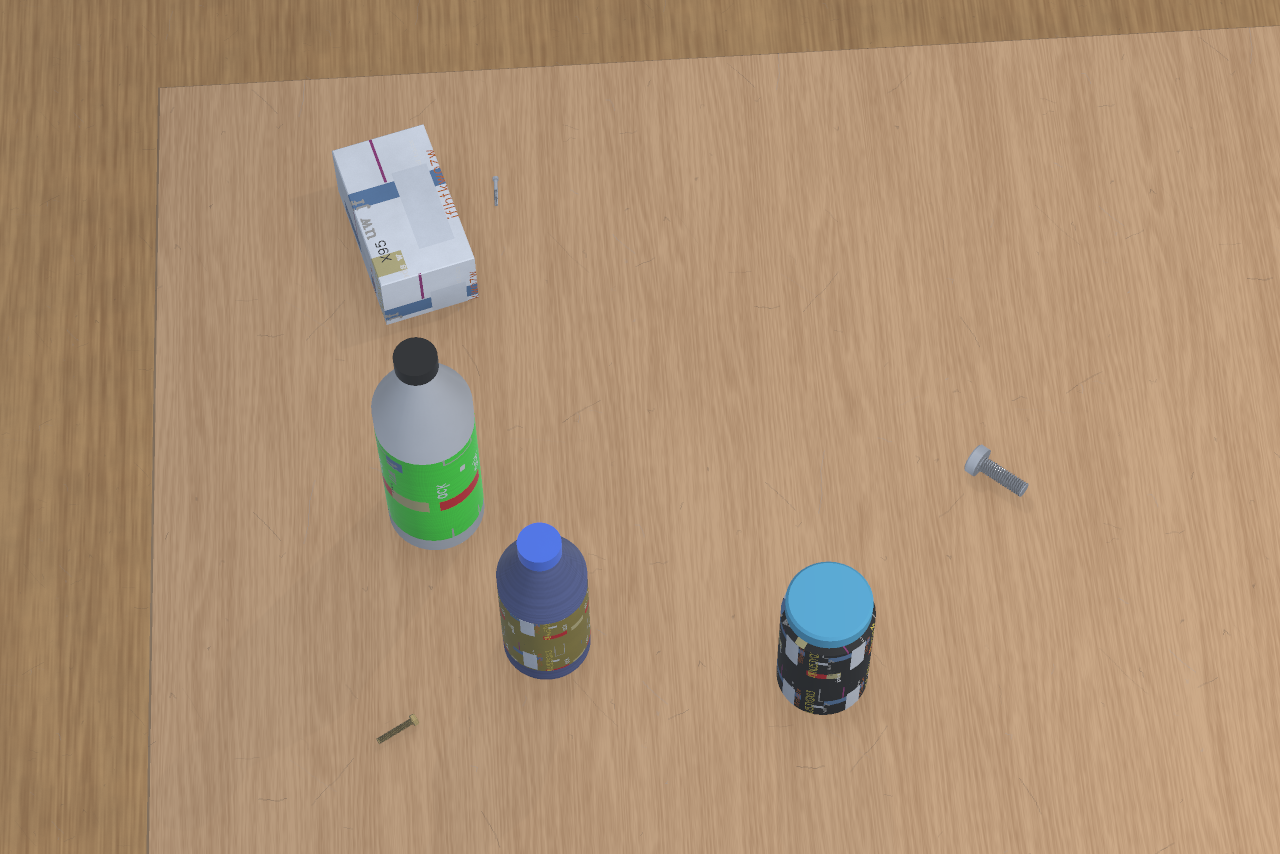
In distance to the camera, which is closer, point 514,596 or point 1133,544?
point 514,596

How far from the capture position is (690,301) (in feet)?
7.733

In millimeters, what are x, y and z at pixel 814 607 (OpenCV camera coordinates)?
(117, 121, 2096)

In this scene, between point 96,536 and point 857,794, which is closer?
point 857,794

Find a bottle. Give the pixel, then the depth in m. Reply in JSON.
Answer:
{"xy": [544, 603], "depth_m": 2.110}

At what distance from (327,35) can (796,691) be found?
160.1cm

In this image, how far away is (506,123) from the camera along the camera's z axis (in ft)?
7.992

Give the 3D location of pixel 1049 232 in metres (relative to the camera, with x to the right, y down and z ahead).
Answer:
(0.311, -0.148, 2.384)

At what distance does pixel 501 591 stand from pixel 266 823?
23.2 centimetres

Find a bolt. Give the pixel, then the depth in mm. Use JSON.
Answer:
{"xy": [993, 470], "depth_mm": 2267}

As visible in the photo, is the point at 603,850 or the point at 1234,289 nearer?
the point at 603,850

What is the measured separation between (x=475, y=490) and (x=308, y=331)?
217mm

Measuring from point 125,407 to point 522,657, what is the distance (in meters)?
1.252

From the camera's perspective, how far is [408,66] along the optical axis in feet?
11.627

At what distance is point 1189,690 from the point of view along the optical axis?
2.200m

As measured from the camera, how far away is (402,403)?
2.107 metres

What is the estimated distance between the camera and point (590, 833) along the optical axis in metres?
2.152

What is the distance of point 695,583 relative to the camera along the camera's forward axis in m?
2.243

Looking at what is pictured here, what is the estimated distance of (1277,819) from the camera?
215.3 centimetres
